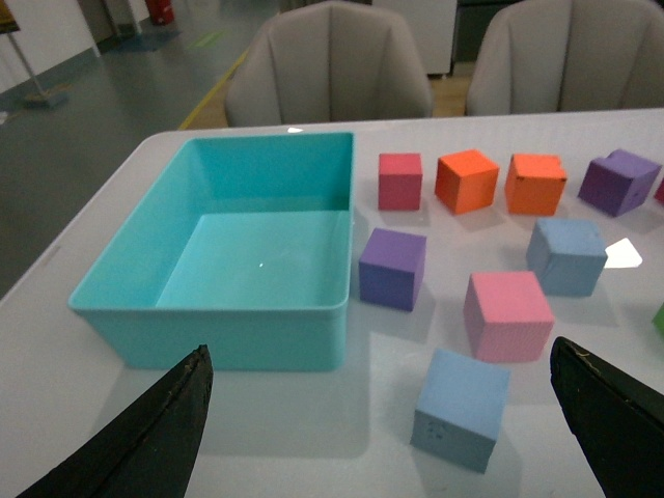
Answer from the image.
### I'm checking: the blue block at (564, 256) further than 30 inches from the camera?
no

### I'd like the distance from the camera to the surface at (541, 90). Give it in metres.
0.954 metres

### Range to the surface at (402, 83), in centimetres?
90.7 centimetres

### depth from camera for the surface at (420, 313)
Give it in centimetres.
44.4 centimetres

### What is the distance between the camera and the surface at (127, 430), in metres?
0.072 metres

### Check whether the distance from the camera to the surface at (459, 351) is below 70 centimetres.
yes

